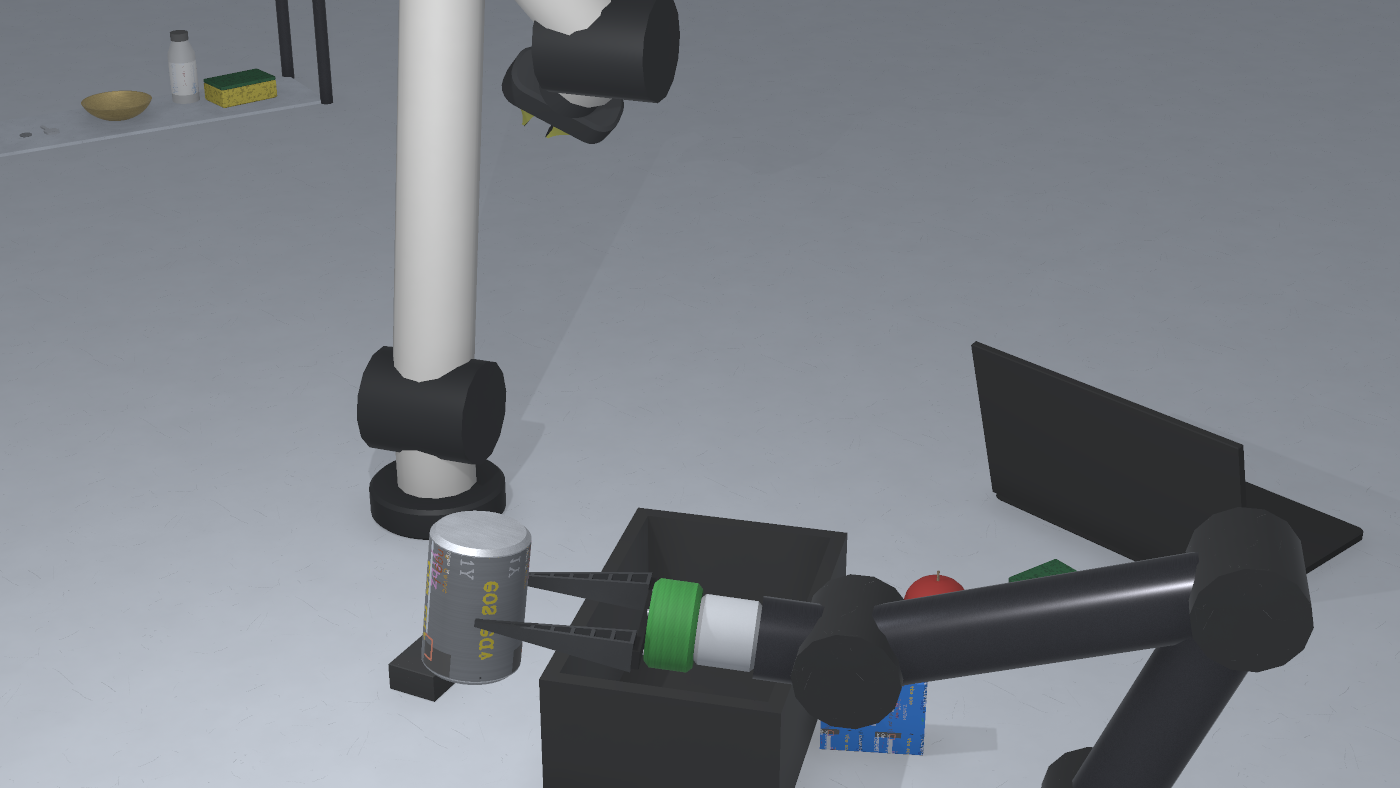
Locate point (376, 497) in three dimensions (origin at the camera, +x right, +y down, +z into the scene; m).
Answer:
(-0.337, 0.108, 2.068)

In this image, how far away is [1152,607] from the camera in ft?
4.383

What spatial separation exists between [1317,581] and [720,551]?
2.013ft

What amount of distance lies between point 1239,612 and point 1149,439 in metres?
0.606

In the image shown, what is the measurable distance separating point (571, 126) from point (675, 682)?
2.122 feet

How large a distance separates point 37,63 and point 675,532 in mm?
2301

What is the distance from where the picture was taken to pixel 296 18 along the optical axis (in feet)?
13.018

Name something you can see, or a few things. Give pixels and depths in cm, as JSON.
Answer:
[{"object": "laptop", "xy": [1121, 466], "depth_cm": 194.9}]

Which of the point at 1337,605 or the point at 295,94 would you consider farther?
the point at 295,94

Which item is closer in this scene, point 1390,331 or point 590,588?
point 590,588

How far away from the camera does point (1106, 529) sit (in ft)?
6.635

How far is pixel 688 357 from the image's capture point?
247.3 cm

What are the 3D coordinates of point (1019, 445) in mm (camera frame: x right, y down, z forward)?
(331, 53, 2055)

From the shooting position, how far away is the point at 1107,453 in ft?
6.413

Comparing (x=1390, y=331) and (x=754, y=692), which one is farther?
(x=1390, y=331)

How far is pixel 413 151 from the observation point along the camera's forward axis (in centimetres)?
195.5

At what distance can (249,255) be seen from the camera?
9.145 feet

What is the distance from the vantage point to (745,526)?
1835 millimetres
